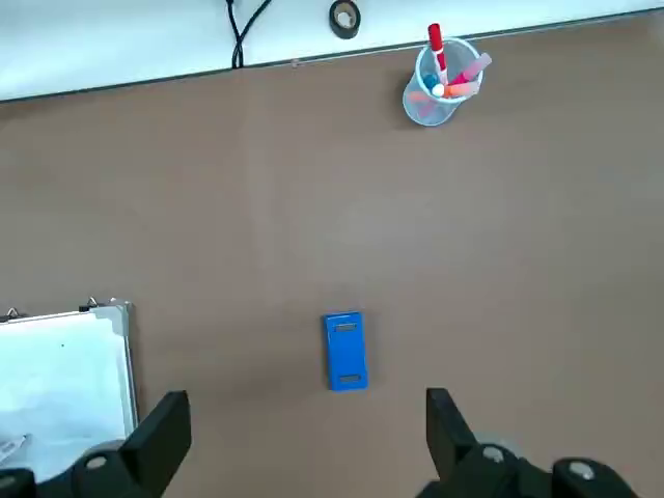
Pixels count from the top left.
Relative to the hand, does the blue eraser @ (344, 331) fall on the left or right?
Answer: Right
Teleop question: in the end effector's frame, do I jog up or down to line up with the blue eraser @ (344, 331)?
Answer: Down
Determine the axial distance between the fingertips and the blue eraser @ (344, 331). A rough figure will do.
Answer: 0.40 meters
